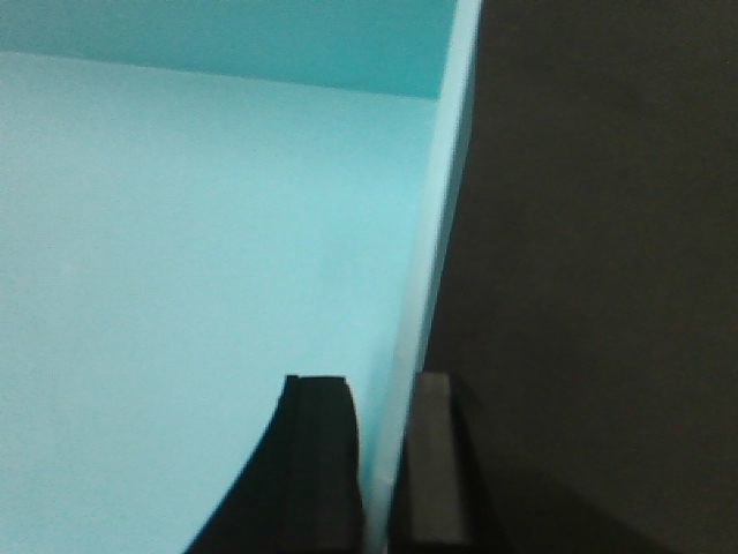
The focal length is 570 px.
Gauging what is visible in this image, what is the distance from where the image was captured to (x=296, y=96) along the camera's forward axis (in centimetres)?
21.2

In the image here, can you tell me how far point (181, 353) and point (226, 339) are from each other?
1.6 cm

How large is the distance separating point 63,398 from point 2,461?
0.026 meters

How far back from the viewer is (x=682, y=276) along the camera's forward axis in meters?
0.455

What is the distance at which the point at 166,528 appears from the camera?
18.7cm

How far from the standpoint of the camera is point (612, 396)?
41.3 centimetres

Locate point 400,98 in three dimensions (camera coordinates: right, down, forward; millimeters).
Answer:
(12, -61, 216)

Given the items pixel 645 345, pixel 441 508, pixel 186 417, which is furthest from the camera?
pixel 645 345

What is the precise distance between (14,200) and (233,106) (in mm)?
87

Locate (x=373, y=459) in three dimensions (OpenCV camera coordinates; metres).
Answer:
(0.001, 0.037, 0.105)

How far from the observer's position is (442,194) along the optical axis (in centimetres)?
11.2

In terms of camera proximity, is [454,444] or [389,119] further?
[389,119]

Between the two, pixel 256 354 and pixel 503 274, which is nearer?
pixel 256 354

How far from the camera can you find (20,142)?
0.216 m

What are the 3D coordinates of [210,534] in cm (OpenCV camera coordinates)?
(-2.0, 3.4, 7.1)

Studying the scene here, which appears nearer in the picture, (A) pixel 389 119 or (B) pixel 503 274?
(A) pixel 389 119

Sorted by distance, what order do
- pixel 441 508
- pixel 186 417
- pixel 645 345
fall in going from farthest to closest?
pixel 645 345, pixel 186 417, pixel 441 508

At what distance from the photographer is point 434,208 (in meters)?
0.110

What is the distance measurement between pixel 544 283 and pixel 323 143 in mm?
298

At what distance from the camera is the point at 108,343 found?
201mm

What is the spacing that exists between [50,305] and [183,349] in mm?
52

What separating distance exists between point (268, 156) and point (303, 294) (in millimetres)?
52

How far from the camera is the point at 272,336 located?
0.647 ft
